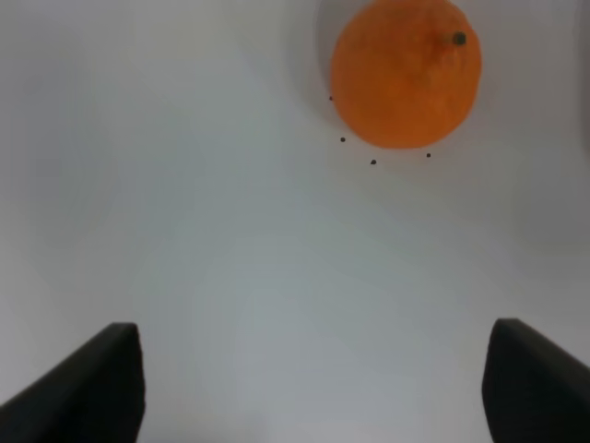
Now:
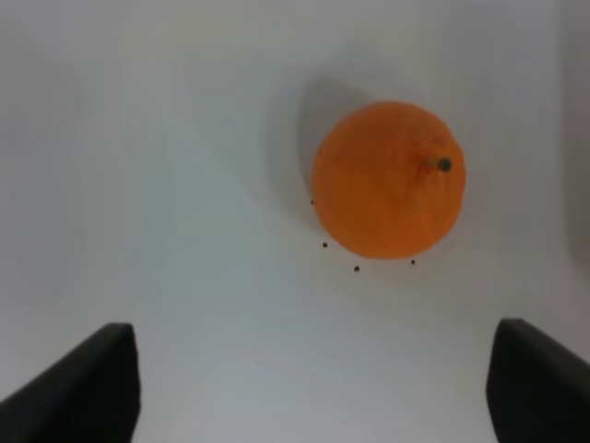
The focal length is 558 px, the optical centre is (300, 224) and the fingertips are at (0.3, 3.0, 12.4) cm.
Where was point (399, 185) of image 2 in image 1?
[415, 66]
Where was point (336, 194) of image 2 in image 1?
[355, 80]
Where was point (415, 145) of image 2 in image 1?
[431, 23]
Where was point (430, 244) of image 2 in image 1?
[446, 132]
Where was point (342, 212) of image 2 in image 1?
[360, 99]
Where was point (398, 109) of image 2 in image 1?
out of view
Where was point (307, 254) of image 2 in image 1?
[326, 149]
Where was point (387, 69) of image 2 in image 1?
out of view
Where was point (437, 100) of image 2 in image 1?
out of view
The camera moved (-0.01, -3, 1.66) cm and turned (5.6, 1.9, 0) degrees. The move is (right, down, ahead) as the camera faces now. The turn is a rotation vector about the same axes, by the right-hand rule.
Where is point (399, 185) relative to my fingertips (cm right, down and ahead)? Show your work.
Same point in image 1: (415, 66)
Lens distortion: small
With the camera's turn undone = (415, 66) rotated by (-5.6, -1.9, 0) degrees = (393, 124)
Shift in y = 124 - 185 = -61 px
Pixels from centre = 124 - 224 = -100 px
Depth = (focal length * move down - pixels from centre * move ahead) / shift = (558 * (-3) - (-100) * 1.66) / (-61) = (-1674 - (-166)) / (-61) = -1508 / (-61) = 24.7 cm
Right of the camera = (x - centre x) * depth / focal length = (399 - 300) * 24.7 / 558 = 4.4 cm
Down from the camera = (y - centre y) * depth / focal length = (185 - 224) * 24.7 / 558 = -1.7 cm
Offset = (right, down, depth) - fingertips = (4.4, -1.7, 24.7) - (0.3, 3.0, 12.4) = (4.1, -4.7, 12.3) cm
Between the fingers? no
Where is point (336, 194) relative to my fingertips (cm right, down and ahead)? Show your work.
Same point in image 1: (355, 80)
Lens distortion: small
With the camera's turn undone = (355, 80) rotated by (-5.6, -1.9, 0) degrees = (335, 137)
Shift in y = 137 - 194 = -57 px
Pixels from centre = 137 - 224 = -87 px
Depth = (focal length * move down - pixels from centre * move ahead) / shift = (558 * (-3) - (-87) * 1.66) / (-57) = (-1674 - (-144.42)) / (-57) = -1529.58 / (-57) = 26.8 cm
Right of the camera = (x - centre x) * depth / focal length = (336 - 300) * 26.8 / 558 = 1.7 cm
Down from the camera = (y - centre y) * depth / focal length = (194 - 224) * 26.8 / 558 = -1.4 cm
Offset = (right, down, depth) - fingertips = (1.7, -1.4, 26.8) - (0.3, 3.0, 12.4) = (1.4, -4.4, 14.4) cm
Between the fingers? no
